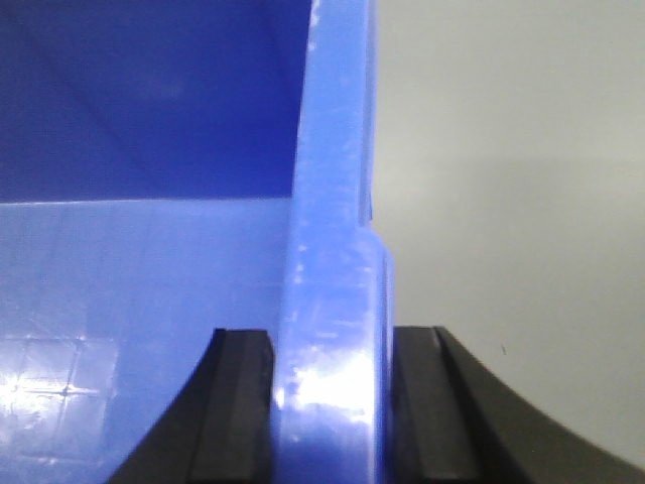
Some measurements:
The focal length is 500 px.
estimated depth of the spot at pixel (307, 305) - 4 inches
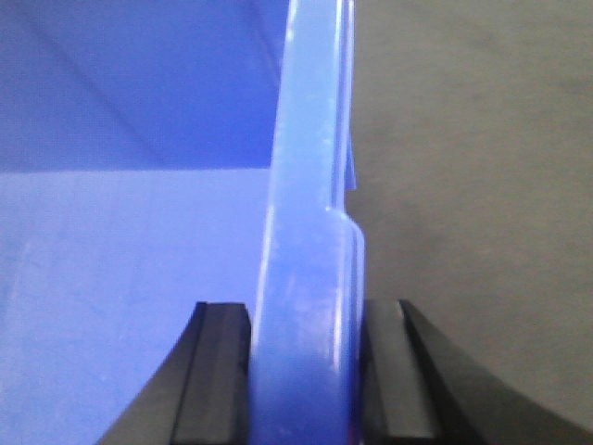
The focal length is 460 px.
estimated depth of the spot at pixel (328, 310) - 4 inches
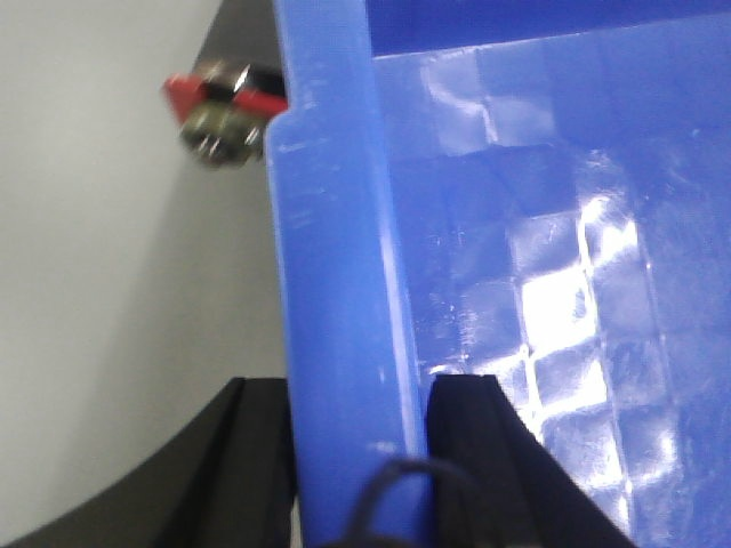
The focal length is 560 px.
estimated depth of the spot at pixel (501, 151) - 11 inches
